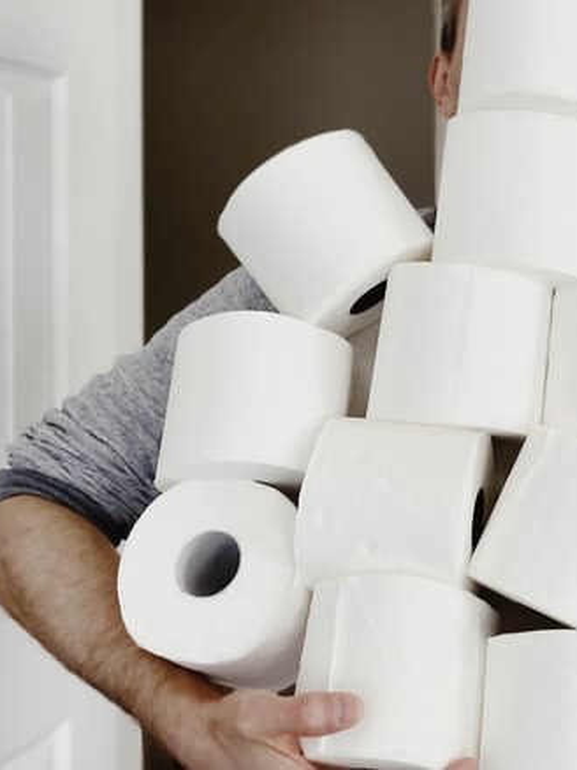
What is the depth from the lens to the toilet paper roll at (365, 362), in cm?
89.2
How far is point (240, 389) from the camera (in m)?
0.783
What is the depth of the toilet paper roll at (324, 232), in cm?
82.0
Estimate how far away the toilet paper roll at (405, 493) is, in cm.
72.1
